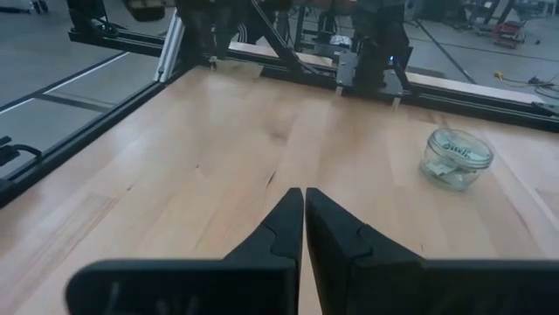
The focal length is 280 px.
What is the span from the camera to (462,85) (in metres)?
0.640

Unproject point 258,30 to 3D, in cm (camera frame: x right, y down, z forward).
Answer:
(-3.9, -23.6, 52.3)

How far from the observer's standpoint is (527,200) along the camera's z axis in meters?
0.349

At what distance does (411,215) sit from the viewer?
1.011ft

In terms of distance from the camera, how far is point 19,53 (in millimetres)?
2403

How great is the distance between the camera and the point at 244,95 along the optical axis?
1.626 feet

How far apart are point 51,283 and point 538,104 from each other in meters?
0.786

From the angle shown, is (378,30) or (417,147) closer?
(417,147)

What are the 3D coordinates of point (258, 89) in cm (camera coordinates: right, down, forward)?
(-3.7, -12.5, 52.1)

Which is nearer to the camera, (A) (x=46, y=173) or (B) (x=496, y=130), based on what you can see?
(A) (x=46, y=173)

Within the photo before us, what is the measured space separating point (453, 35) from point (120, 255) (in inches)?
205.15

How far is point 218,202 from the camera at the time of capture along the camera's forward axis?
0.294 meters

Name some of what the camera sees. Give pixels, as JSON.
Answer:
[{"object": "small clear cup", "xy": [455, 157]}]

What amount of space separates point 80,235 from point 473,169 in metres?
0.412

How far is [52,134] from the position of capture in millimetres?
1576

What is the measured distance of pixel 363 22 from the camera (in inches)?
18.19

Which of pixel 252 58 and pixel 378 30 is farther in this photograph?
pixel 252 58

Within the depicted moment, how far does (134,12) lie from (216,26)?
0.097 m
